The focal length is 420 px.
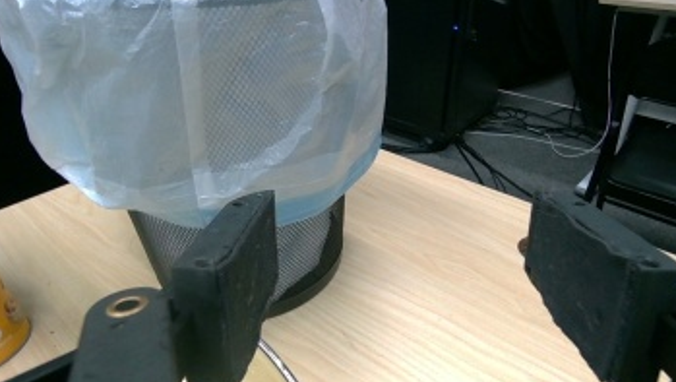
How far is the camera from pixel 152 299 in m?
0.07

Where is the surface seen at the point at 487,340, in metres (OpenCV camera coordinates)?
(0.129, 0.129, 0.355)

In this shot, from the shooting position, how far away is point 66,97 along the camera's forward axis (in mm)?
254

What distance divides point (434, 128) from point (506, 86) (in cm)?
78.5

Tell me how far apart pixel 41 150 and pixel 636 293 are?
1.071 feet

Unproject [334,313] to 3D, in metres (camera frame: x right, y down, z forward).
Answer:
(-0.003, 0.112, 0.388)

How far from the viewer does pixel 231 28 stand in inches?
9.16

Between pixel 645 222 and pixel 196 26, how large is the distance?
1816 mm

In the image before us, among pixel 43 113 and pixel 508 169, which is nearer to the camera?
pixel 43 113

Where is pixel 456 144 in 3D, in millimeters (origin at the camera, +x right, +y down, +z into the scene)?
(580, -227, 2023)

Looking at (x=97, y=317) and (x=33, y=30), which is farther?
(x=33, y=30)

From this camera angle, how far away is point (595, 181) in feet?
3.49

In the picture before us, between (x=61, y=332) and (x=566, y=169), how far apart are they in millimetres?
1975

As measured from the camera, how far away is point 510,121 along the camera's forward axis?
2.32m

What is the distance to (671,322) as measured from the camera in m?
0.06

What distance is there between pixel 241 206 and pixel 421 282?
35.1 centimetres

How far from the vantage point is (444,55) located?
172.7cm

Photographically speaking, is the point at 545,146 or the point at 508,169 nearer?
the point at 508,169

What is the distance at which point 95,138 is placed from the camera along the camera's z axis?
256 millimetres

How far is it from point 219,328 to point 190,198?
8.91 inches

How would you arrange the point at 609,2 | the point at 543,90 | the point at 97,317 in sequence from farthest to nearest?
the point at 543,90
the point at 609,2
the point at 97,317

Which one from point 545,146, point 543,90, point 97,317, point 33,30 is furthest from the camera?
point 543,90

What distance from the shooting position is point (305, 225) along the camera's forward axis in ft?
1.17
